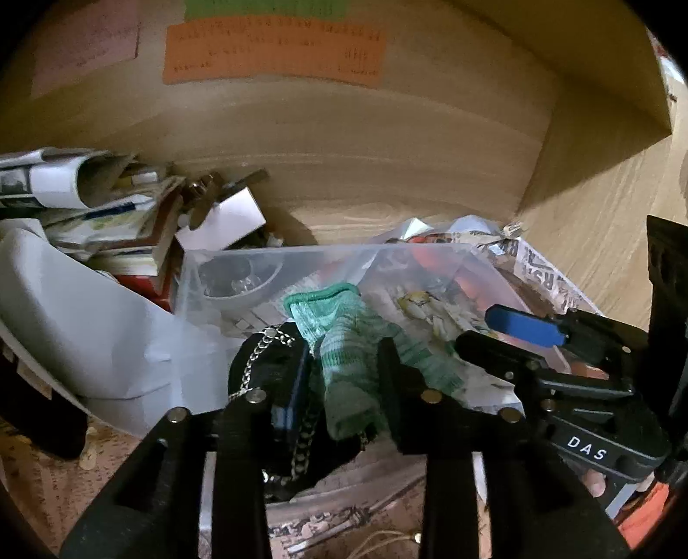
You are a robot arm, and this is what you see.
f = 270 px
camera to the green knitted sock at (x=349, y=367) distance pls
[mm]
110 millimeters
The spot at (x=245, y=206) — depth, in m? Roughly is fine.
0.20 meters
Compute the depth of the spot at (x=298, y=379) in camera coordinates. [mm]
90 millimeters
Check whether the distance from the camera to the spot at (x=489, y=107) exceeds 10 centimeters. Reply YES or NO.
YES
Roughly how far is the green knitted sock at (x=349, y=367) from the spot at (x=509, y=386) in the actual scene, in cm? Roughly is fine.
15 centimeters
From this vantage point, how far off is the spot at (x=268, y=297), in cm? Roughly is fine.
23 centimeters
